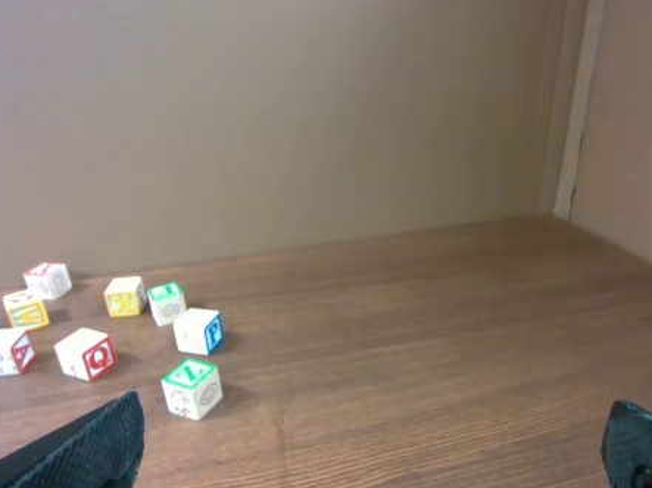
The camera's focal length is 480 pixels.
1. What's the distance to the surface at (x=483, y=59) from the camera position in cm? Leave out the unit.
61.3
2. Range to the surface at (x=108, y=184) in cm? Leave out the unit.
57.0
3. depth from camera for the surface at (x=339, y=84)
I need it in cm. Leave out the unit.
58.4
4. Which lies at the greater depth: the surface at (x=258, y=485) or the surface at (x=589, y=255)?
surface at (x=589, y=255)
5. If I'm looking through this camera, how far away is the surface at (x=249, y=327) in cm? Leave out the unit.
47.3
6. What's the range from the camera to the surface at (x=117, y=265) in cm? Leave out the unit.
60.6
